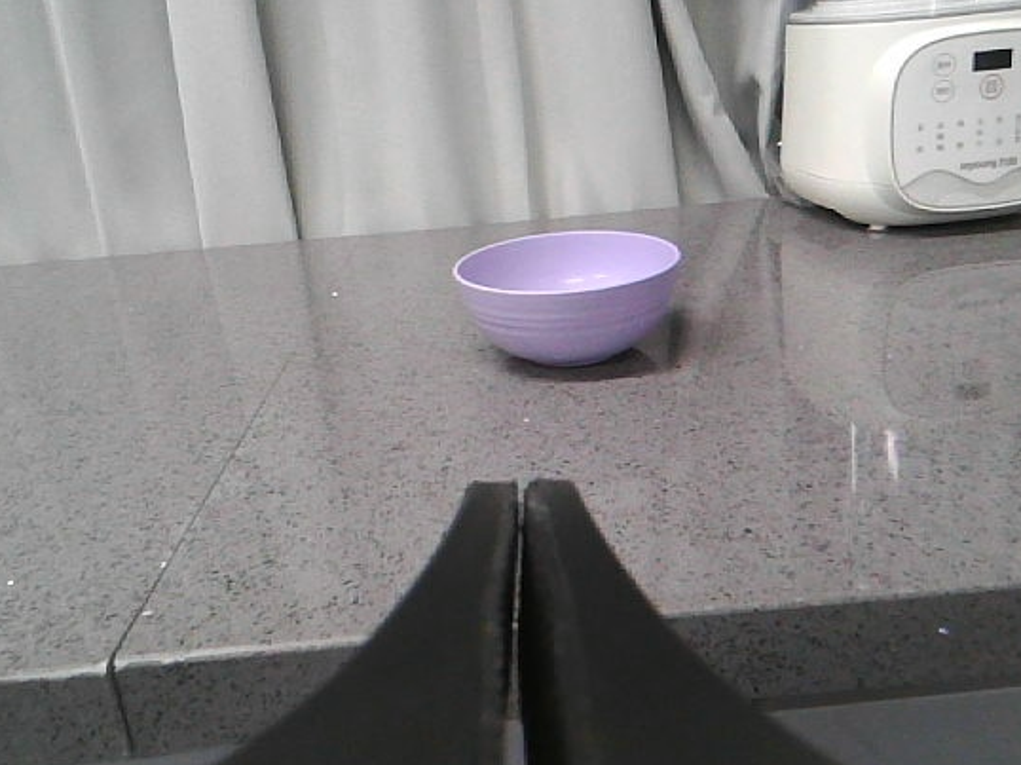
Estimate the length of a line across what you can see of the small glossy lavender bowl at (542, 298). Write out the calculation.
Real size ≈ 11.5 cm
Endpoints: (464, 298), (668, 298)
Apparent size = 668 - 464 = 204 px
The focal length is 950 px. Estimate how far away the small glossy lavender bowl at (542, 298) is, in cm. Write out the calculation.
Depth = focal length · real size / apparent size = 950 · 11.5 / 204 = 53.6 cm
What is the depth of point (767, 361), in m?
0.543
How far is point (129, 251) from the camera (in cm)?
95.2
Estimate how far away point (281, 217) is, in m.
0.942
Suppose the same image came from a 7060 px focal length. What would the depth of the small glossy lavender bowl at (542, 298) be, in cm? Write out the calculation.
Depth = focal length · real size / apparent size = 7060 · 11.5 / 204 = 398.0 cm
